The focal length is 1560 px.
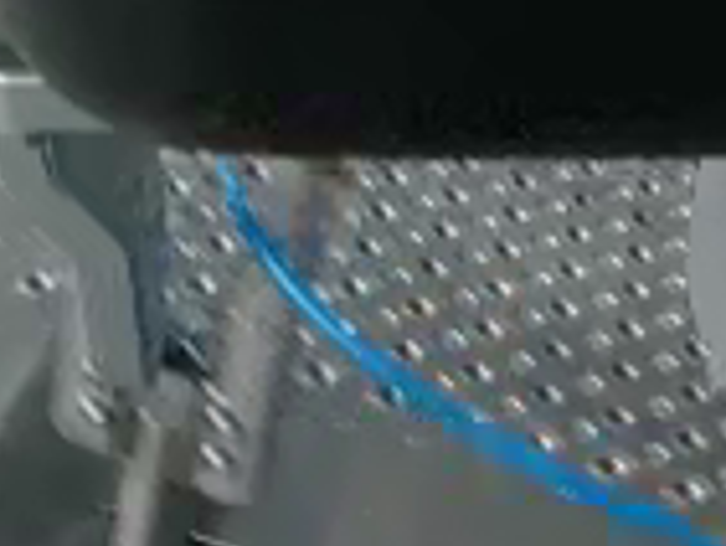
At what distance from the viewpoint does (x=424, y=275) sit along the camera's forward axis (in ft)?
1.509

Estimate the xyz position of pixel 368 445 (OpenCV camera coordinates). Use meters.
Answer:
(0.001, 0.044, 0.399)

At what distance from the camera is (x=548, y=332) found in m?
0.452

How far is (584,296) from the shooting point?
469 mm

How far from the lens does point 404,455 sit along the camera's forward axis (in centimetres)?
39.9

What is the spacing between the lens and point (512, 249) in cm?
48.1

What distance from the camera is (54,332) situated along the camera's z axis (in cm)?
40.0

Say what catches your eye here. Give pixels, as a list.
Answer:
- cable (445, 414)

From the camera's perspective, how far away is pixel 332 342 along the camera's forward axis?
0.428 metres

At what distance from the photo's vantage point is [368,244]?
1.533 ft

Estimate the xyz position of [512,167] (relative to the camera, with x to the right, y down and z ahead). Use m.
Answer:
(0.049, -0.035, 0.516)
